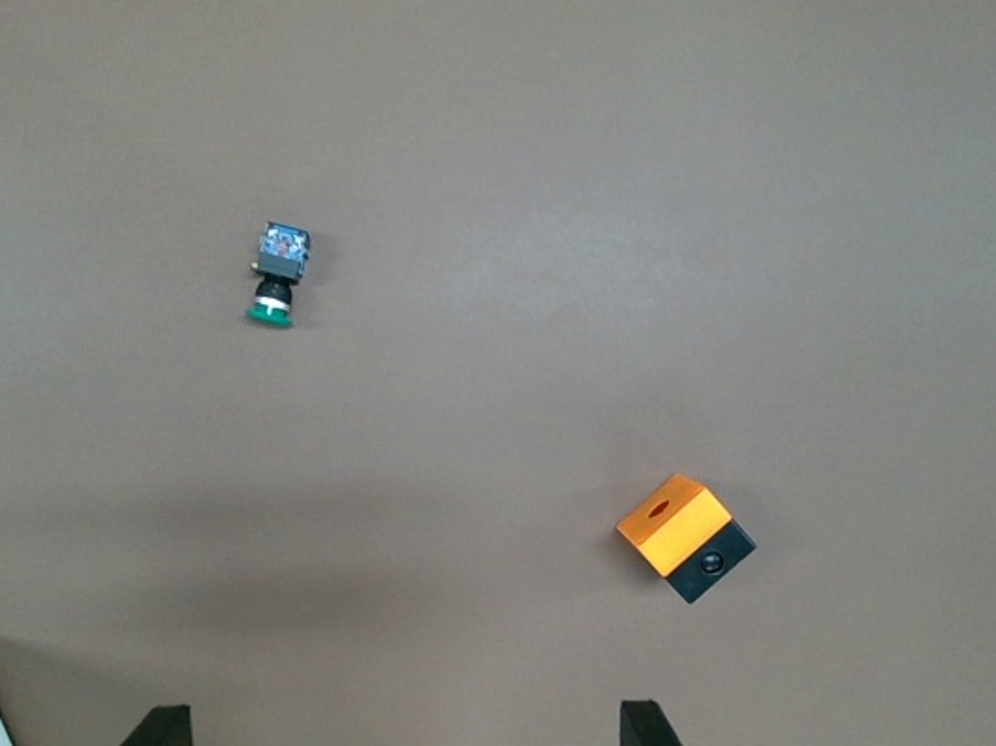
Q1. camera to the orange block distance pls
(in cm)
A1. Roughly 56.7 cm.

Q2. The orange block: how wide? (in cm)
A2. Roughly 7.2 cm.

